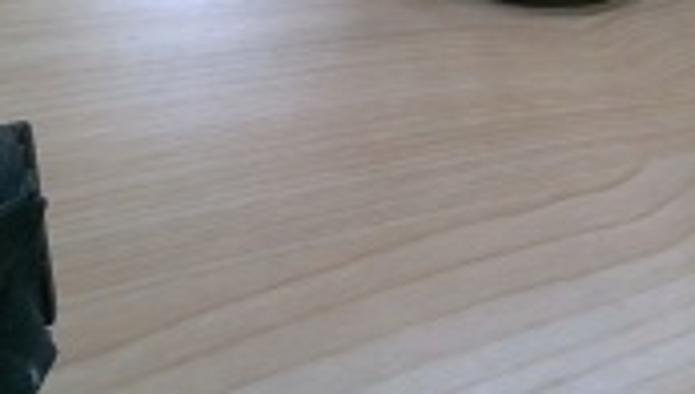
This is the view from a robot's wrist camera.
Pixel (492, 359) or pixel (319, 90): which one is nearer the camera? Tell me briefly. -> The nearer to the camera, of pixel (492, 359) and pixel (319, 90), is pixel (492, 359).
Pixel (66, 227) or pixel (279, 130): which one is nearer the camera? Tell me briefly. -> The nearer to the camera, of pixel (66, 227) and pixel (279, 130), is pixel (66, 227).
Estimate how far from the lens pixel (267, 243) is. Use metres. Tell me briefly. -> The distance from the camera to pixel (267, 243) is 0.17 m.
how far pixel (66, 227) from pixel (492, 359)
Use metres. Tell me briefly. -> The segment joining pixel (66, 227) and pixel (492, 359) has a length of 0.08 m.
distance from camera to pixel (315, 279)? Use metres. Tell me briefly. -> Pixel (315, 279) has a depth from the camera of 0.17 m.
